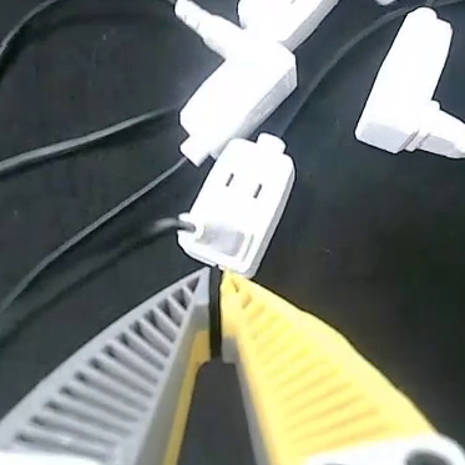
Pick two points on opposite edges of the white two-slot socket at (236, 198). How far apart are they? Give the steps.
Physical span ≈ 3.2 cm
Opposite edges: (203, 183), (279, 218)
Apparent span = sqrt((279 - 203)^2 + (218 - 183)^2) = 84 px
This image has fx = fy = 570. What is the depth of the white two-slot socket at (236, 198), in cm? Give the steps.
Depth = focal length * physical span / apparent span = 570 * 3.2 / 84 = 21.7 cm
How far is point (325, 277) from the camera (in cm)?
21.7
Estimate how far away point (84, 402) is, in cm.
8.8
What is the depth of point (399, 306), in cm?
21.2
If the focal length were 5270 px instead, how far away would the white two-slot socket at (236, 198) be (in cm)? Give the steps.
Depth = focal length * physical span / apparent span = 5270 * 3.2 / 84 = 200.8 cm
